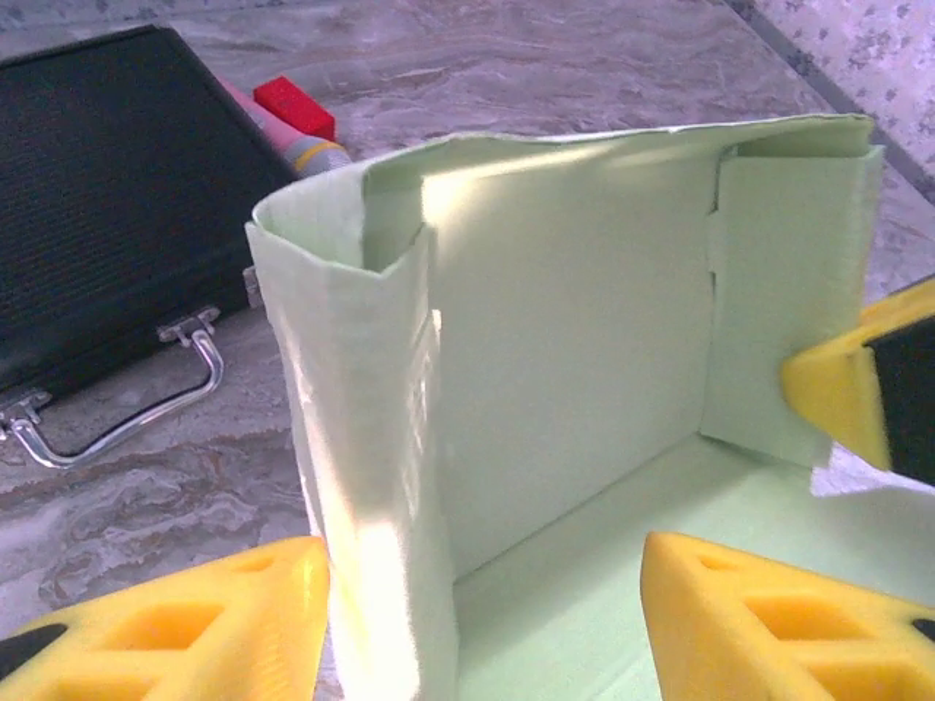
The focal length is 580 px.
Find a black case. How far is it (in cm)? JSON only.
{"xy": [135, 167], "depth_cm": 33.2}
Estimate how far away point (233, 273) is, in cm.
32.8
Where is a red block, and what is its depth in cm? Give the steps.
Pixel: (278, 95)
Edge pixels: (263, 84), (333, 134)
Size in the image = √((333 - 263)² + (134 - 84)²) = 86 px
Physical size ≈ 6.6 cm
Depth = focal length × physical size / size in the image = 580 × 6.6 / 86 = 44.5 cm
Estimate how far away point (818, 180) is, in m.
0.156
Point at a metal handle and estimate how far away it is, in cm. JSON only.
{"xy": [21, 427], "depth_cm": 28.7}
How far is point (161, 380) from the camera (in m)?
0.341
